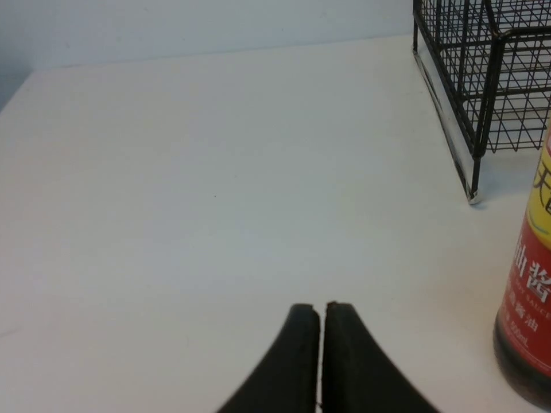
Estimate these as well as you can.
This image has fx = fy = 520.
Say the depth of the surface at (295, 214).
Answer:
~0.327m
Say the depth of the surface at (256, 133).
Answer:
~0.405m
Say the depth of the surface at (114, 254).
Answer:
~0.313m
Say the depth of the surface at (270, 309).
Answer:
~0.270m
